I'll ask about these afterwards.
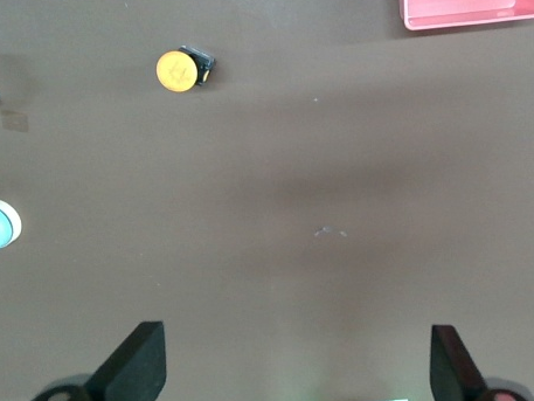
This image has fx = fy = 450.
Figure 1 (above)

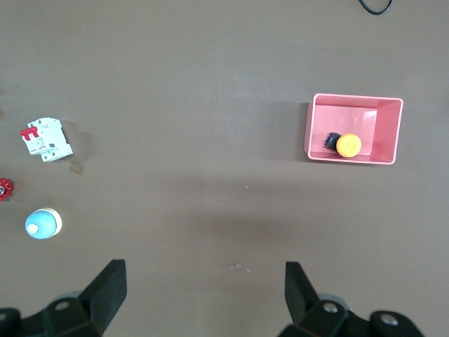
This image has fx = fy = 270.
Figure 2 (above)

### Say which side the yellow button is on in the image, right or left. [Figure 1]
left

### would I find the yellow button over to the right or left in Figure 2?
right

